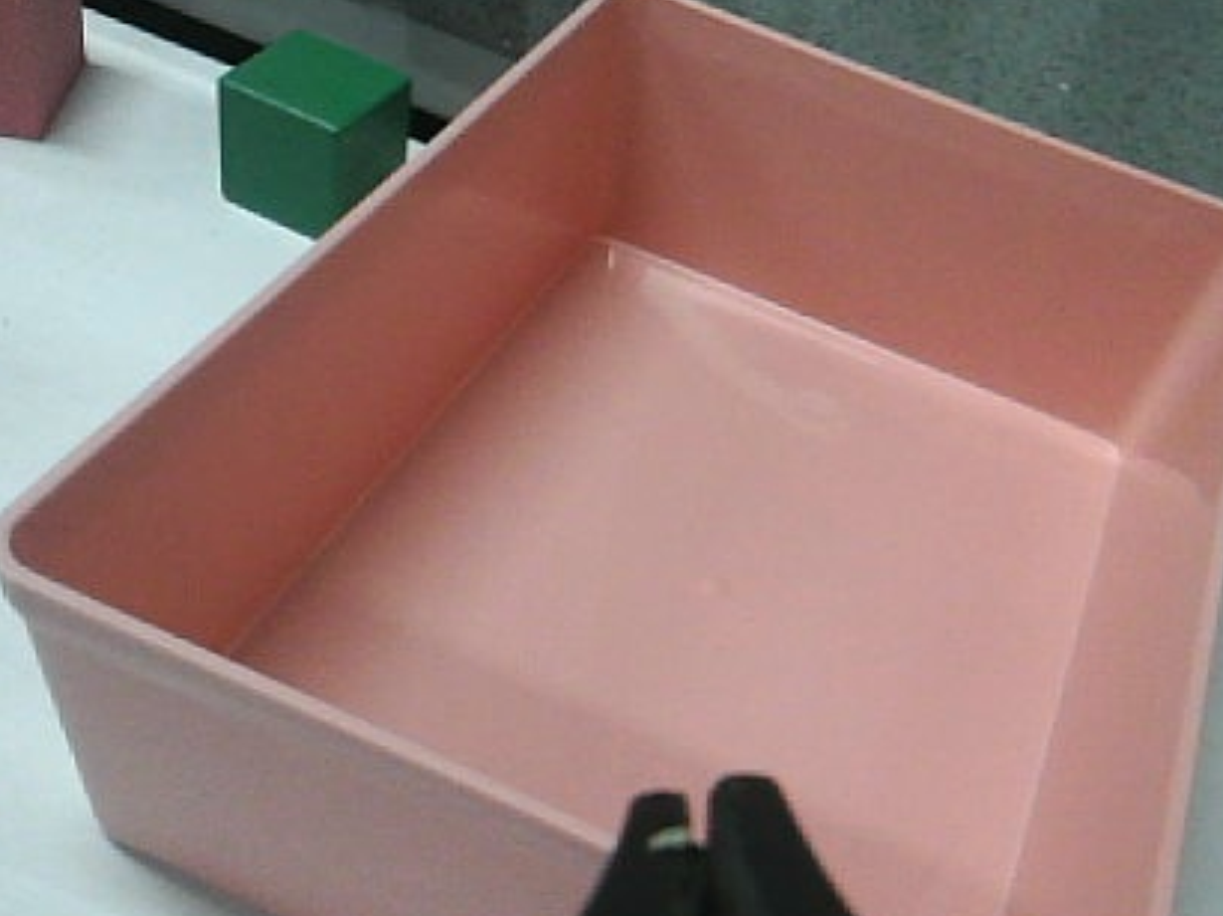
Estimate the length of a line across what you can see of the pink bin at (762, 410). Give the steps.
Actual size: about 25.5 cm
Edges: (112, 426), (1216, 607)
Apparent size = sqrt((1216 - 112)^2 + (607 - 426)^2) = 1119 px
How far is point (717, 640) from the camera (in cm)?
43.7
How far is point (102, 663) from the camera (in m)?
0.29
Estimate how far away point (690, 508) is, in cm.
47.5
